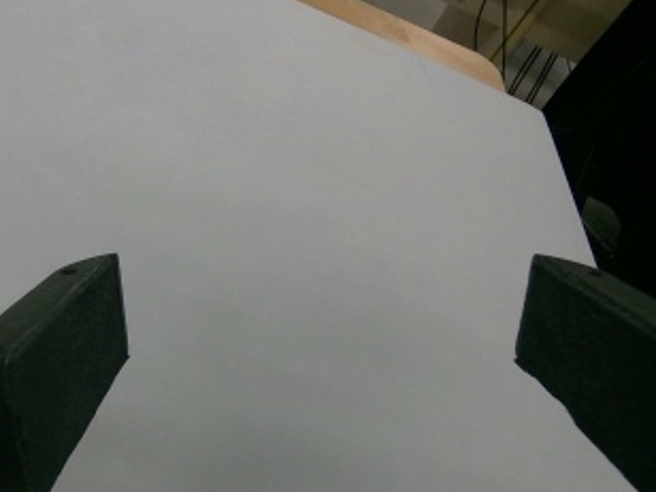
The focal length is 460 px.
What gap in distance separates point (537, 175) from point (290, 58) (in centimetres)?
16.2

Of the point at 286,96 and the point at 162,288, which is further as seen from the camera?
the point at 286,96

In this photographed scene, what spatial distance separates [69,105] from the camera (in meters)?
0.176

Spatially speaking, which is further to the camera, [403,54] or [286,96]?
[403,54]

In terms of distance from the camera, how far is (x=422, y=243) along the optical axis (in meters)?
0.211

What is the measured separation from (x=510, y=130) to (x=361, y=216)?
0.159 meters

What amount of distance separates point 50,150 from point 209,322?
3.49 inches

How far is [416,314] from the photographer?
0.605 feet

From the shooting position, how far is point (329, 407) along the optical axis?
0.146m

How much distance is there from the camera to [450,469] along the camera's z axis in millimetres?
152

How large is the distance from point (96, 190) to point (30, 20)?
105 mm

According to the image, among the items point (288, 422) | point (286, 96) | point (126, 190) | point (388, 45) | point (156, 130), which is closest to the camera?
point (288, 422)

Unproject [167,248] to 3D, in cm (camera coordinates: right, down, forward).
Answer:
(-5.6, 0.1, 15.6)

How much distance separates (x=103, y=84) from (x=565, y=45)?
1.363m

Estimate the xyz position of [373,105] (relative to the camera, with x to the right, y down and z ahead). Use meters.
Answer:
(0.025, -0.079, 0.264)

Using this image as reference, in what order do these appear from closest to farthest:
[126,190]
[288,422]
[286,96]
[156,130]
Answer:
[288,422] → [126,190] → [156,130] → [286,96]

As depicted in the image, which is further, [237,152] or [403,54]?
[403,54]

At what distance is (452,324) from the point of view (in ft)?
0.621

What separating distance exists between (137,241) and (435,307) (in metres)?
0.117

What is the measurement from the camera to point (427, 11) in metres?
1.829

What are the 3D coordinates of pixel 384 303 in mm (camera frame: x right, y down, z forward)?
(21, 22, 181)

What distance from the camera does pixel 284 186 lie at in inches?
7.77

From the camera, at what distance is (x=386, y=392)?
0.520 feet
